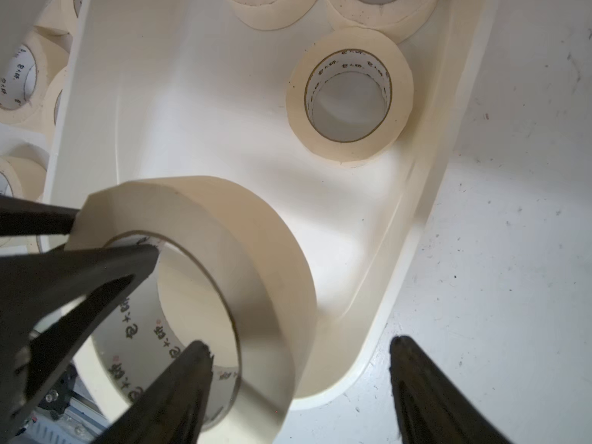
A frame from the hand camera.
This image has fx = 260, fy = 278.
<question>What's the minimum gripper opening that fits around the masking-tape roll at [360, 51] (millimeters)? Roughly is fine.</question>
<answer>To fit around the masking-tape roll at [360, 51], the fingers should spread 113 millimetres.</answer>
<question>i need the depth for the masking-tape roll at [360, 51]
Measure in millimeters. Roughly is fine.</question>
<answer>The z-distance from the camera to the masking-tape roll at [360, 51] is 238 millimetres.</answer>
